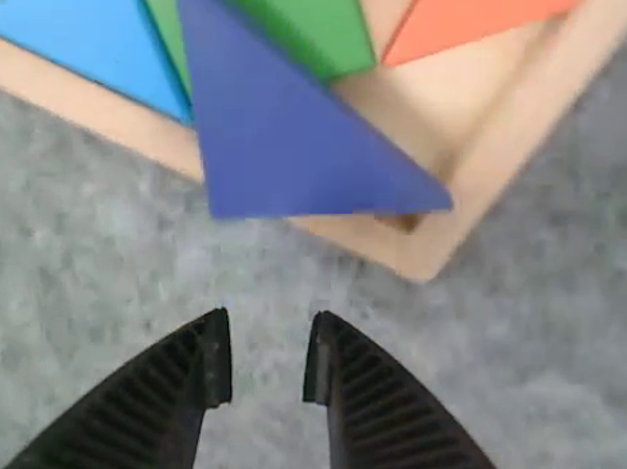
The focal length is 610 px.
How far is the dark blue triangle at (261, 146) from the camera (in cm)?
12.1
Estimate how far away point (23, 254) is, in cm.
15.6
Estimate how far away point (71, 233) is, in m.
0.15
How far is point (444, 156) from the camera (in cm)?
12.7
